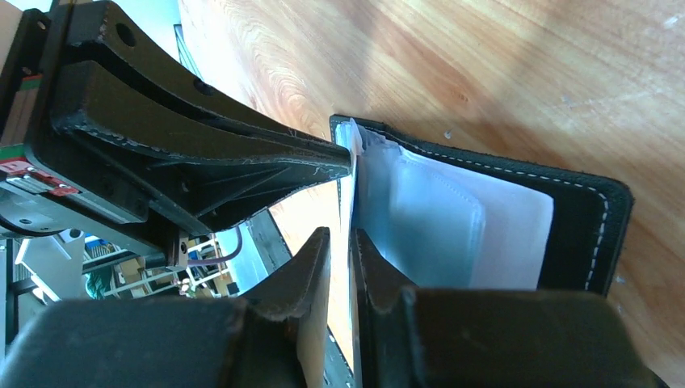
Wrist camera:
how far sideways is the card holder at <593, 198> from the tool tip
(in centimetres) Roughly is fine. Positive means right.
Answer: 7
